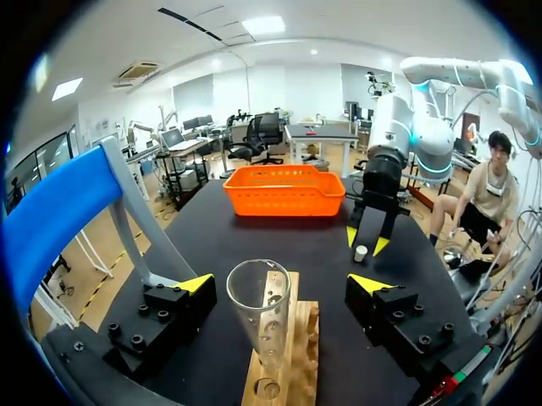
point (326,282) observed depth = 0.28 m
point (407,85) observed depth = 3.38 m
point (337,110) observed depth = 4.31 m
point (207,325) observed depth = 0.22 m
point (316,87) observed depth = 4.00 m
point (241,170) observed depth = 0.51 m
